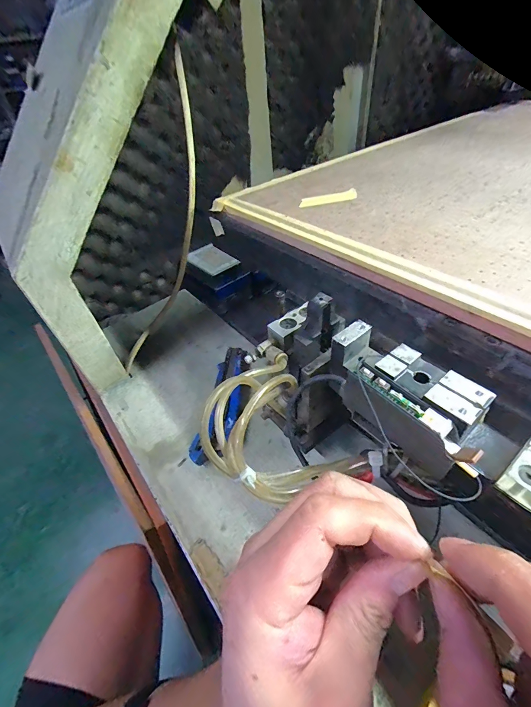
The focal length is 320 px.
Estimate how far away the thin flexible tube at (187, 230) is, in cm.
37.0
